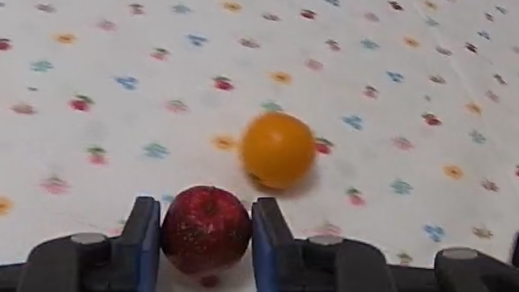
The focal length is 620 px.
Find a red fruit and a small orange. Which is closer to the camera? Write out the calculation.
Red fruit: pixel (205, 228), depth ≈ 14.7 cm
Small orange: pixel (279, 150), depth ≈ 19.7 cm
Comparison: 14.7 < 19.7
Closer to the camera: red fruit
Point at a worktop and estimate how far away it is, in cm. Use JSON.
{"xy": [50, 45], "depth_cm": 24.3}
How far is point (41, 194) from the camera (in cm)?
18.6
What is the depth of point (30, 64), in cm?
23.3
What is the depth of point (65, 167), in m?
0.198
